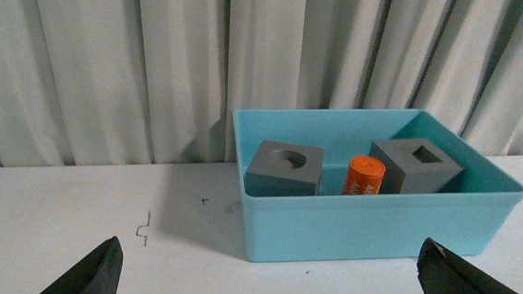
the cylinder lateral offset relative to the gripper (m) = right: 0.156
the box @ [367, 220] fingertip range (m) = 0.336
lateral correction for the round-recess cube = right
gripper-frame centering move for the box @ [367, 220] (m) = right: 0.144, down: 0.184
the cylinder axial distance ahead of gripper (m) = 0.301
